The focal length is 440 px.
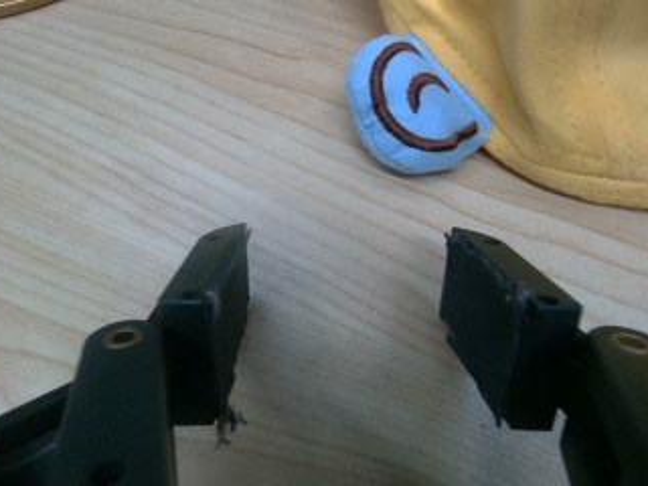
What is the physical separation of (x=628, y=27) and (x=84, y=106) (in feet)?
0.53

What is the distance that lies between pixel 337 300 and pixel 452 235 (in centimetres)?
3.4

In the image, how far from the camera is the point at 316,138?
139 mm

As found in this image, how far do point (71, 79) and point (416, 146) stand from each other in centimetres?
11.8

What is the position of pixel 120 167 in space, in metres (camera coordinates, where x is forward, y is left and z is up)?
(0.129, 0.061, 0.023)

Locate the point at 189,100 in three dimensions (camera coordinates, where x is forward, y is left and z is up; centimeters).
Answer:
(14.5, 4.5, 4.8)

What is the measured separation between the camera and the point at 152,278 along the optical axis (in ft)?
0.37

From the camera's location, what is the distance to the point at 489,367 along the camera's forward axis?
0.08 metres

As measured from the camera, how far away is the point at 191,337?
6.8 cm

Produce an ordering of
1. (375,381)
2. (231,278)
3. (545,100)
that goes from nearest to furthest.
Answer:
1. (231,278)
2. (375,381)
3. (545,100)

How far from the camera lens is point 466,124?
0.419 feet

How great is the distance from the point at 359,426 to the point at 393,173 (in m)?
0.07

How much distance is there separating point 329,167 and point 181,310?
0.08 m

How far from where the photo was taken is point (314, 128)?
0.464 feet

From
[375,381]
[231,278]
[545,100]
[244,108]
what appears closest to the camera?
[231,278]

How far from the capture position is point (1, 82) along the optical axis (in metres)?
0.14

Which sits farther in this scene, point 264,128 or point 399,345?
point 264,128

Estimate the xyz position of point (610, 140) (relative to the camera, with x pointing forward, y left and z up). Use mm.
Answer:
(125, -79, 28)

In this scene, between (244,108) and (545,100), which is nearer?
(545,100)

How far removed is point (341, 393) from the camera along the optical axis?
100 mm

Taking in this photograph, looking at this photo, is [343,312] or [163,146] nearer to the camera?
[343,312]

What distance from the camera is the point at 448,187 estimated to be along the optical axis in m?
0.13

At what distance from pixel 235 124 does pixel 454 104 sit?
67mm
